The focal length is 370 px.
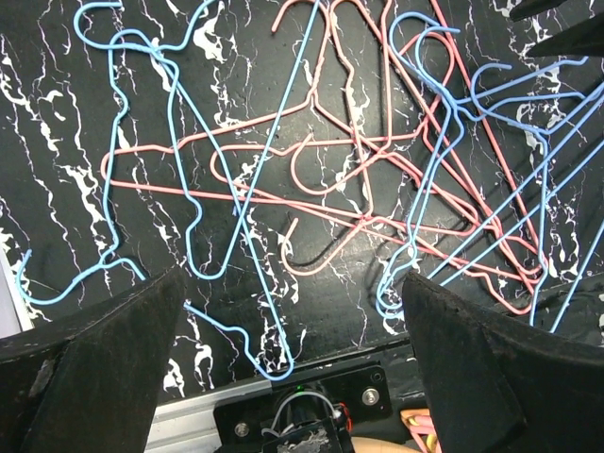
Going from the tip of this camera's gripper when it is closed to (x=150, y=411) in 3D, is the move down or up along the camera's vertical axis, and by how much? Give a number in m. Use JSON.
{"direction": "down", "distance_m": 0.039}

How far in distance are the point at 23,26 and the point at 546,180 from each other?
564 millimetres

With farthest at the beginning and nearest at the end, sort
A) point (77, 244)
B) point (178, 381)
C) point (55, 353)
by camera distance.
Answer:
point (178, 381)
point (77, 244)
point (55, 353)

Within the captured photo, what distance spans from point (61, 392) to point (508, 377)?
0.089 metres

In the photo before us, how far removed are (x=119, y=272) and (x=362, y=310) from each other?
0.266 m

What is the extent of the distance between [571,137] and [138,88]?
1.544 feet

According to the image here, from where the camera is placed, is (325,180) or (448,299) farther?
(325,180)

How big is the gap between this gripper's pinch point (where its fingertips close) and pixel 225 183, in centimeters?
25.4

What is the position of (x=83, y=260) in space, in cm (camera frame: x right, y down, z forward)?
(-22.0, 3.2, 38.2)

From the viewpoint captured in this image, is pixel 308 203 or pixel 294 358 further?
pixel 294 358

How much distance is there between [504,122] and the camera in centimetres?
40.2

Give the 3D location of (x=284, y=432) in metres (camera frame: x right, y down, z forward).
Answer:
(-0.009, 0.178, 0.321)

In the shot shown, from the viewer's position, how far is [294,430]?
1.027 ft

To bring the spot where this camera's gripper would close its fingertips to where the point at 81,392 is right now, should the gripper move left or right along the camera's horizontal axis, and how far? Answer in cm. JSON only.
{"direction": "left", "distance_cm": 4.4}

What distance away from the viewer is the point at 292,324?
410 millimetres

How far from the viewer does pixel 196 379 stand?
0.409 meters

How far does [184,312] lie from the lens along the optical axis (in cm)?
39.8

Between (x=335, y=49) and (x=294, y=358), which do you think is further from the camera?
(x=294, y=358)

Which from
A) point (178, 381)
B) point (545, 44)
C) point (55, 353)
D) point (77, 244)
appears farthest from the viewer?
point (178, 381)

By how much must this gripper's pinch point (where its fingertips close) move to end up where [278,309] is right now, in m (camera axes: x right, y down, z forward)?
(-0.016, 0.069, 0.257)

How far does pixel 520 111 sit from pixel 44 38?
1.623 ft

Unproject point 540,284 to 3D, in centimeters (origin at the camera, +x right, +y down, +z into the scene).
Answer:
(28.8, 6.5, 43.0)

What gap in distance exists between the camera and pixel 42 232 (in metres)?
0.375

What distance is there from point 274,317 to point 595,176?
0.400 meters

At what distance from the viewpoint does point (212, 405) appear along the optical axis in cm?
41.4

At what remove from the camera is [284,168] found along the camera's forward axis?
15.29 inches

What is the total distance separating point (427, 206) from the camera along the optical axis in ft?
1.334
